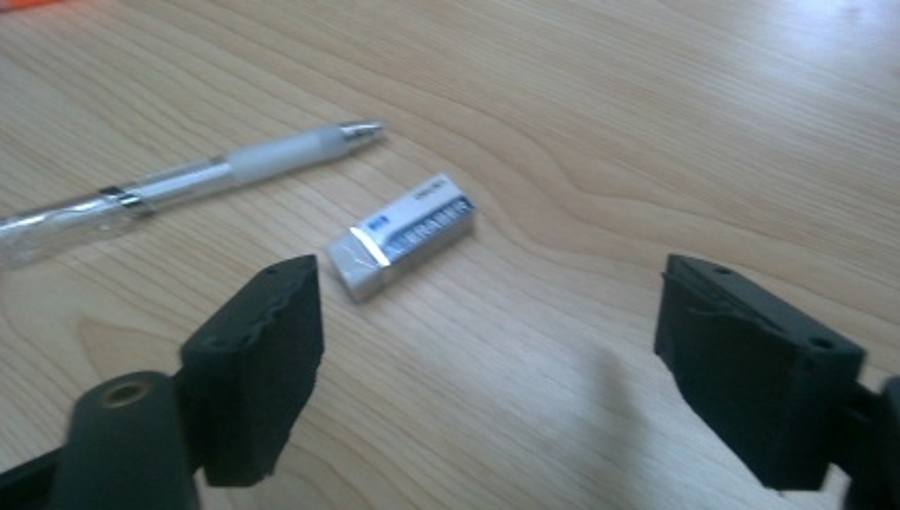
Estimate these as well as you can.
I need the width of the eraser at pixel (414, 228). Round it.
about 2 centimetres

